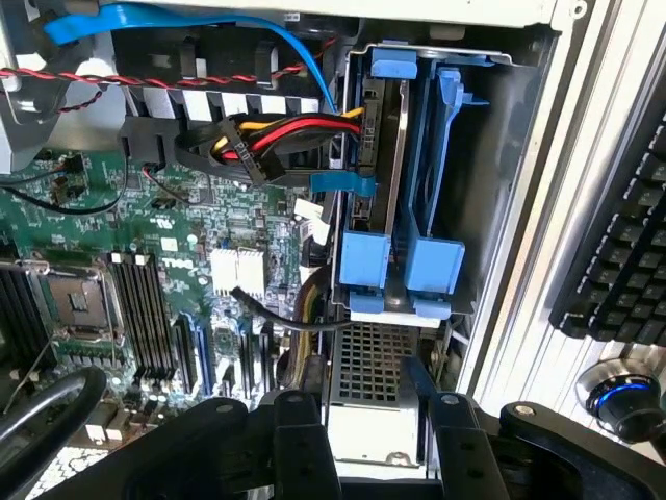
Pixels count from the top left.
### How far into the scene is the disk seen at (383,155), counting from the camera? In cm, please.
approximately 17.1 centimeters

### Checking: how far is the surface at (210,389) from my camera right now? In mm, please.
approximately 429 millimeters

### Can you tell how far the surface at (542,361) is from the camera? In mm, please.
approximately 414 millimeters

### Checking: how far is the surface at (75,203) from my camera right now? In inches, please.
approximately 13.3 inches

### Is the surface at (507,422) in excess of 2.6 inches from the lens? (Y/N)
Y

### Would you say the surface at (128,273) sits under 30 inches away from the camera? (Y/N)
Y

